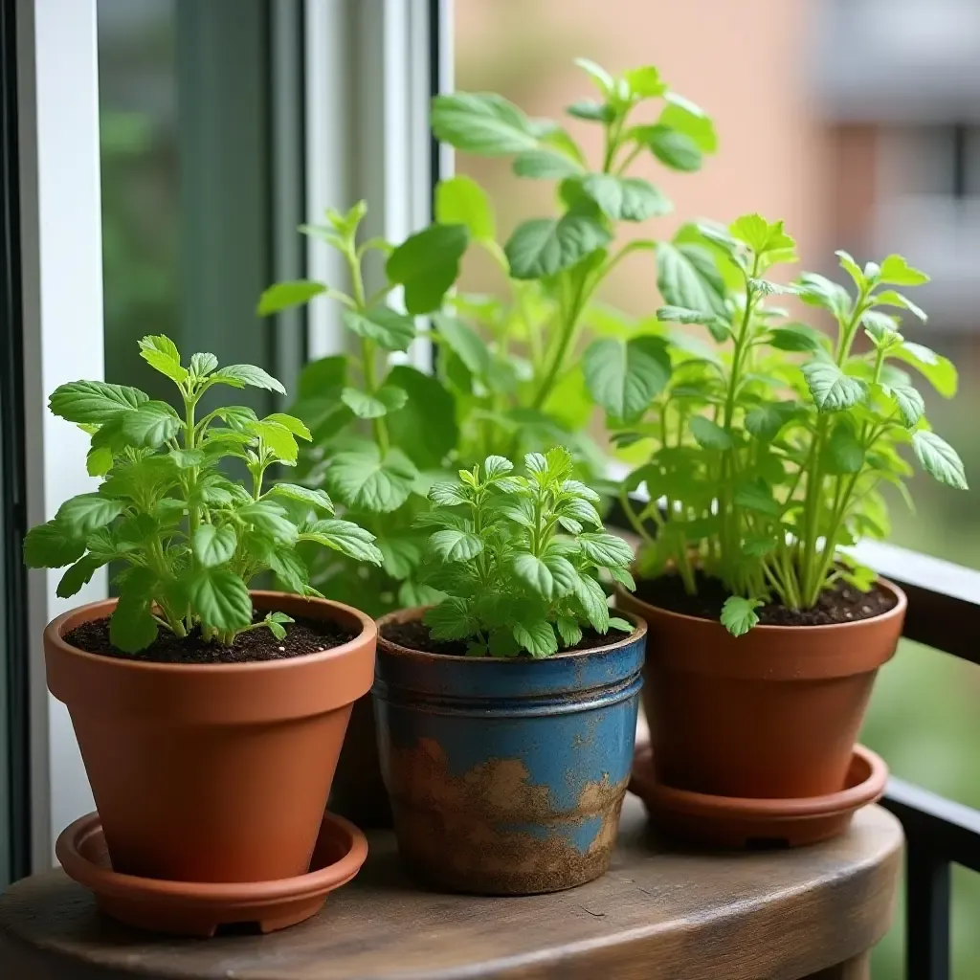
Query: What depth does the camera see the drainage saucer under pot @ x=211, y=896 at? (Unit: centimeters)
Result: 88.7 centimeters
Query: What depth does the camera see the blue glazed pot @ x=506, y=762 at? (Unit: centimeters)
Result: 94.1 centimeters
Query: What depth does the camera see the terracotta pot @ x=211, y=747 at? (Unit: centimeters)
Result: 88.1 centimeters
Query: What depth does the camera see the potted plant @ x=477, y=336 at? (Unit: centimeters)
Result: 116.0 centimeters
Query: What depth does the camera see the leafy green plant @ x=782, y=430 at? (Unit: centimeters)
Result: 103.3 centimeters
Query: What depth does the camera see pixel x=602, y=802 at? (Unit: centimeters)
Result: 97.1 centimeters
